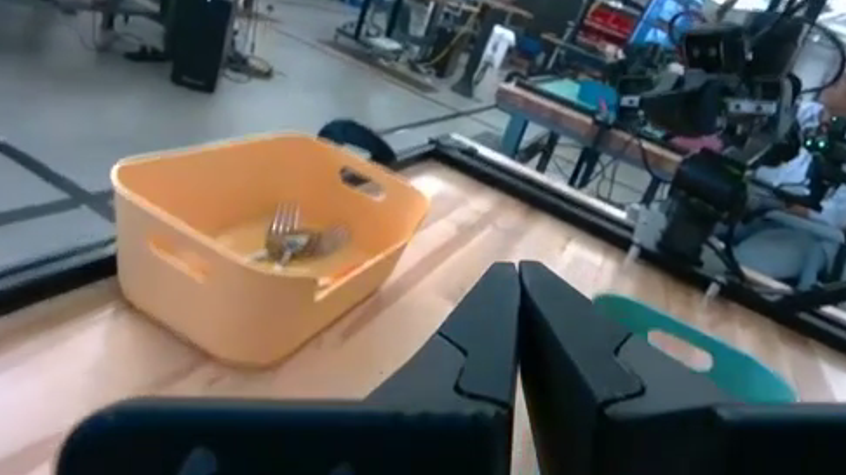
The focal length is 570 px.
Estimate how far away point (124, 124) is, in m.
2.624
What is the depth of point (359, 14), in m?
5.121
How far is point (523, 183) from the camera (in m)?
0.819
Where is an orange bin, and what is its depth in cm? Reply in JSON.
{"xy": [201, 195], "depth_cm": 40.4}
